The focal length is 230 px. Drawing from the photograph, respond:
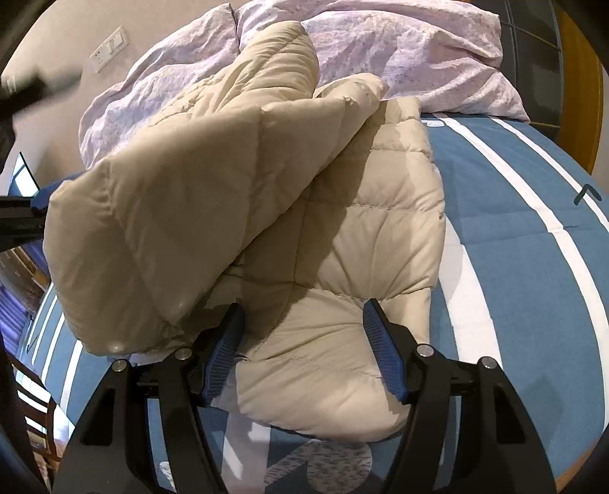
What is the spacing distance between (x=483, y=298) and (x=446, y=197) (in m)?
0.106

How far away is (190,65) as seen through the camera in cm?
34.7

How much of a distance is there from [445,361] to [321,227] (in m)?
0.093

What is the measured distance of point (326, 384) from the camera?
0.288 feet

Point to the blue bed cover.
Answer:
(533, 266)

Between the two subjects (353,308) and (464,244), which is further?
(464,244)

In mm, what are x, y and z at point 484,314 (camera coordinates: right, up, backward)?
(113, -42, -109)

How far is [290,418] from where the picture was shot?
0.269ft

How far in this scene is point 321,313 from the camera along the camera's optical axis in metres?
0.119

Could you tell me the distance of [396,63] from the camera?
0.275 m

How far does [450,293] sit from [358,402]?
0.093 m

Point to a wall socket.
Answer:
(109, 49)

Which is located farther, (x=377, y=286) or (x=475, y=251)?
(x=475, y=251)

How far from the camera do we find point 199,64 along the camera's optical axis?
13.69 inches

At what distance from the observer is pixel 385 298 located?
0.392 ft

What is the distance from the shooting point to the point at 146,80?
13.74 inches

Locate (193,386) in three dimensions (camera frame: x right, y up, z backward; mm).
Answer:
(-35, -45, -60)

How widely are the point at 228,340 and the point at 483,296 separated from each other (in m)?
0.151

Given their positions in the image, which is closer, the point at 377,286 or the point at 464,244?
the point at 377,286
